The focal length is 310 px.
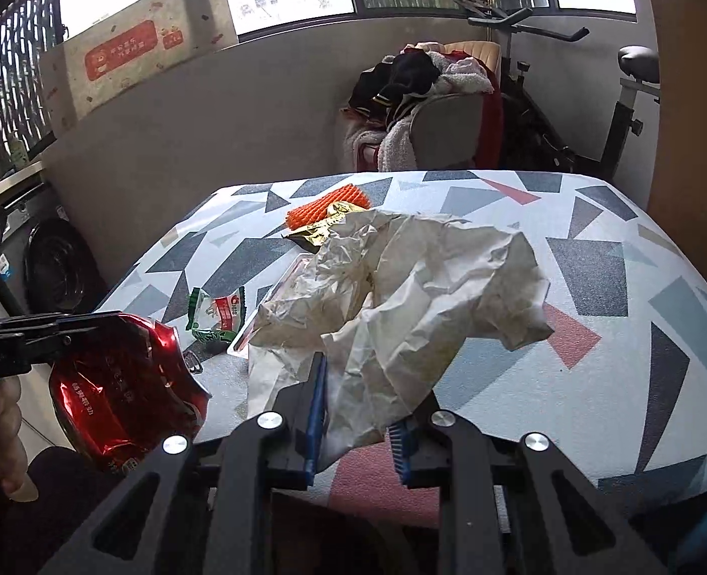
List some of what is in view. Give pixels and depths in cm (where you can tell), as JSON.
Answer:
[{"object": "washing machine", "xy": [52, 259]}, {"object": "crumpled white paper", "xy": [404, 306], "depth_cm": 9.2}]

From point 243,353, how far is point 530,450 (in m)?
0.253

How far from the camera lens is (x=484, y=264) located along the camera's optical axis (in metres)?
0.086

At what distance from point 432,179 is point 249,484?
1.867 ft

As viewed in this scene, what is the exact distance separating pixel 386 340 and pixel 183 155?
4.478 feet

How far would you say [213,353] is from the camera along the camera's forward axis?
290mm

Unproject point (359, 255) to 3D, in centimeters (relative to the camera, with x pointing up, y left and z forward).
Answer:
(1.4, -0.3, 14.1)

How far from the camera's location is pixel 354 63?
1.077 metres

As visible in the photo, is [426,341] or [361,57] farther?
[361,57]

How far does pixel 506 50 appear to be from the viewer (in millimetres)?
849

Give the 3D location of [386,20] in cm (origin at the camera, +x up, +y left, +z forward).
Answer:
(118.5, -14.6, 99.1)

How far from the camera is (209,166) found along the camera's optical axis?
115.8cm

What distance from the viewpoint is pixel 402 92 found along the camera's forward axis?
807 millimetres

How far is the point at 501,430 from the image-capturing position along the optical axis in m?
0.177

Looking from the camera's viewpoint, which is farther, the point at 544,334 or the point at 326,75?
the point at 326,75

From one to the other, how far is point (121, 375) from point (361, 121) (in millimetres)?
1157

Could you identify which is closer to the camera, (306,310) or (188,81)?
(306,310)

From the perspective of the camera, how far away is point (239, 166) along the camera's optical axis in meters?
1.203
